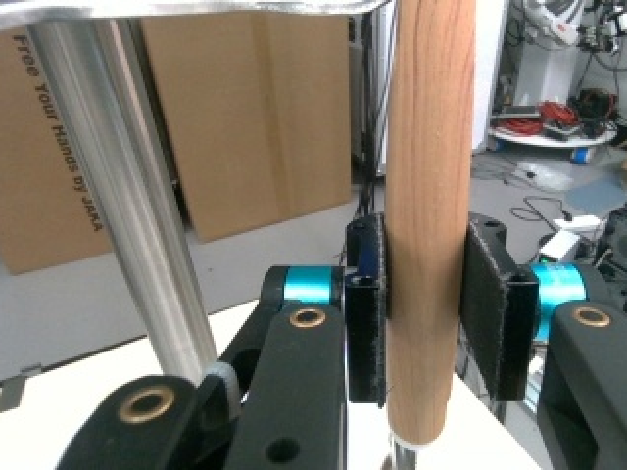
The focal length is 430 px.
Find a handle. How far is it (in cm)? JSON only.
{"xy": [430, 177], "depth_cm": 8.8}
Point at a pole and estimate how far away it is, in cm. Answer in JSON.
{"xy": [130, 196], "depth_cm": 10.0}
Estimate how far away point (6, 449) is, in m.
0.404
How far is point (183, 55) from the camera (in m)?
1.420
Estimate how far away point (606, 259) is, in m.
1.458
